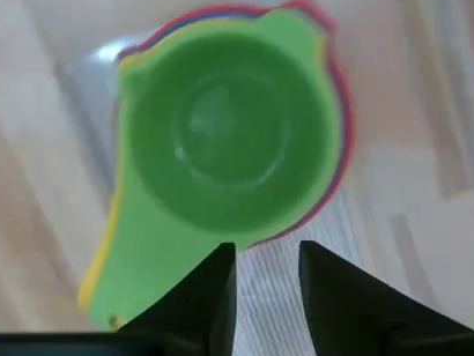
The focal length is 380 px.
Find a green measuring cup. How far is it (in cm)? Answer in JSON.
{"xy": [230, 110], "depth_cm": 14.2}
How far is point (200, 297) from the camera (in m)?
0.07
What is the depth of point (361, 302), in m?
0.07
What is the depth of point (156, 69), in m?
0.12
